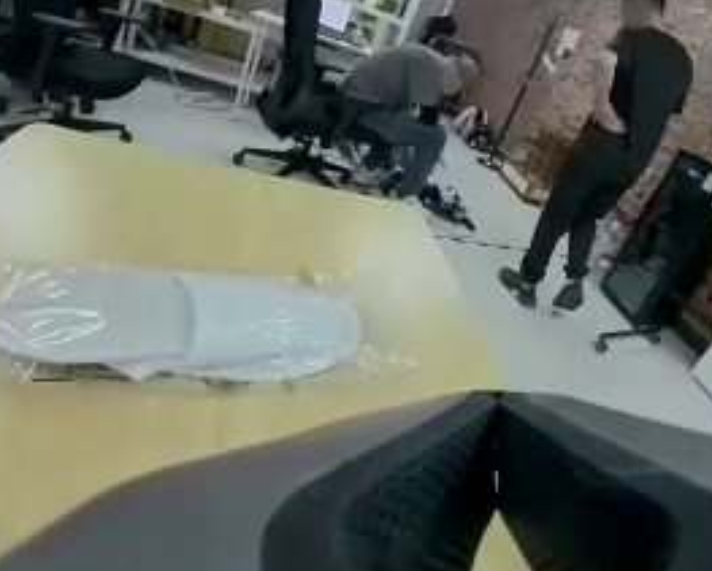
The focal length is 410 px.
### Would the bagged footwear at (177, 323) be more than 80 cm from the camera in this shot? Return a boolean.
false

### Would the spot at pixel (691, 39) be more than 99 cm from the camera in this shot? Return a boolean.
true

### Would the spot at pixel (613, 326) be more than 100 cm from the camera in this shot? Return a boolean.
true

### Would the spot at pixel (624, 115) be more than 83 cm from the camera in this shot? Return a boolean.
true

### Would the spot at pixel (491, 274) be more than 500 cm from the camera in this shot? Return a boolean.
false

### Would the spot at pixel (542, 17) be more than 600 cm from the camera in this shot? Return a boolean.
false

